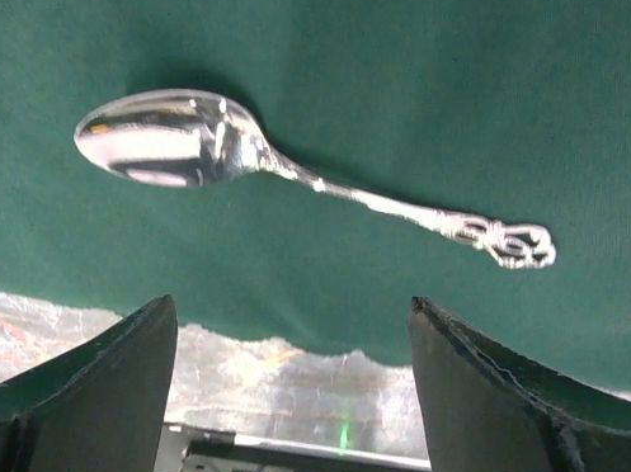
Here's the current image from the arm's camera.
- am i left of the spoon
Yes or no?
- no
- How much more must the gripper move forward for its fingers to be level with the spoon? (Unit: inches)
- 1.4 in
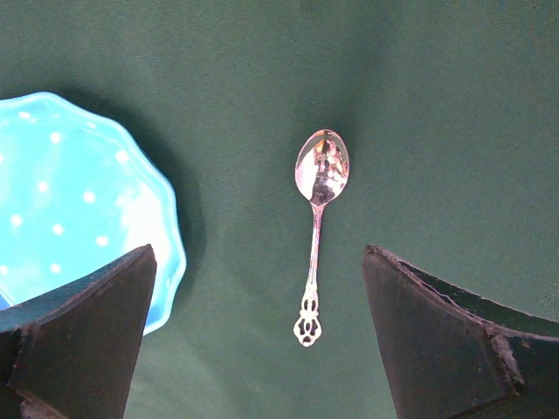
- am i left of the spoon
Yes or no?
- yes
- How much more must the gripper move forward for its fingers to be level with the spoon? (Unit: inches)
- 3.3 in
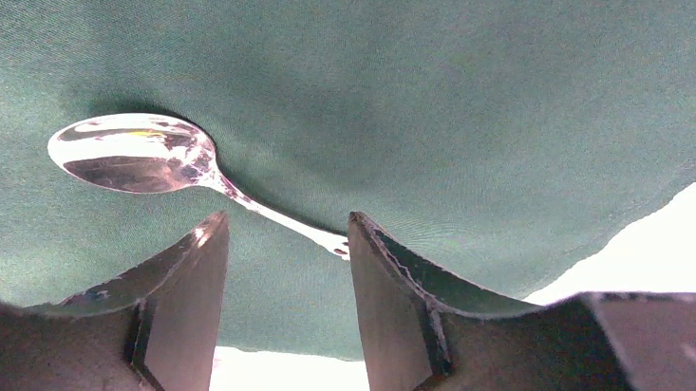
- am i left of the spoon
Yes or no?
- no
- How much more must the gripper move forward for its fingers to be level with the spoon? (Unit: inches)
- 0.2 in
